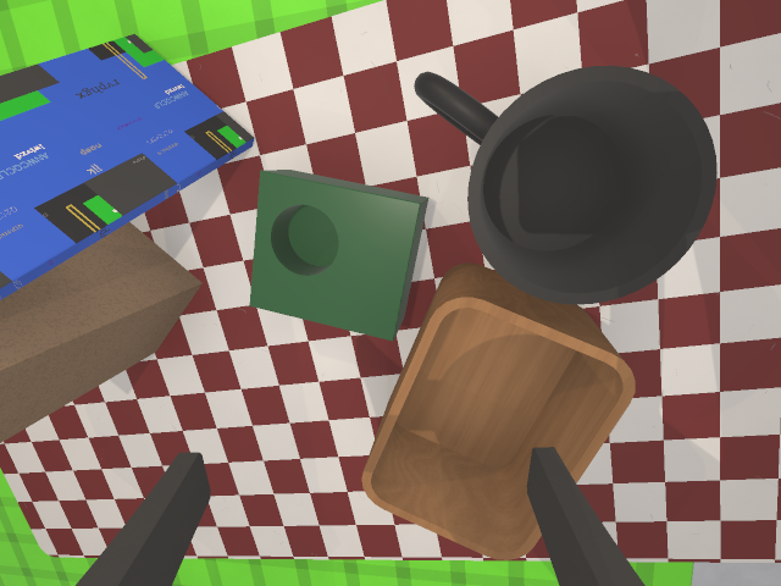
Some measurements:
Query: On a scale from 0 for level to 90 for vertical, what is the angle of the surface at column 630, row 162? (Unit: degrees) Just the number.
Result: 85
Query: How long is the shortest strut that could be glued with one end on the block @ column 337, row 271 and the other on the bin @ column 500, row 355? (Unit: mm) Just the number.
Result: 11
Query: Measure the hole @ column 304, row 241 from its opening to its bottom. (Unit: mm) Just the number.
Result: 21
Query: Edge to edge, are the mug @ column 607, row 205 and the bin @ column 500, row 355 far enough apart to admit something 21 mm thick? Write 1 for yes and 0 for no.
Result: 0
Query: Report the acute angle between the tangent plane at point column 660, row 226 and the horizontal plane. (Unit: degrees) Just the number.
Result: 89
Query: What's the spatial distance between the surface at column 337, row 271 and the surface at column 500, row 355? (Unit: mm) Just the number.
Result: 105
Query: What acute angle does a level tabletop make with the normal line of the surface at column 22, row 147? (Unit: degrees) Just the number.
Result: 34
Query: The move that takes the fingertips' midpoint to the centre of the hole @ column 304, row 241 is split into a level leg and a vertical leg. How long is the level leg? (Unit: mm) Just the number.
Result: 70
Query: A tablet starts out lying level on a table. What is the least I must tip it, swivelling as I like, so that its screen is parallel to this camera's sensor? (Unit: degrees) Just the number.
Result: 20
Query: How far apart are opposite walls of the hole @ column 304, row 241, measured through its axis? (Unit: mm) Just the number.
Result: 35
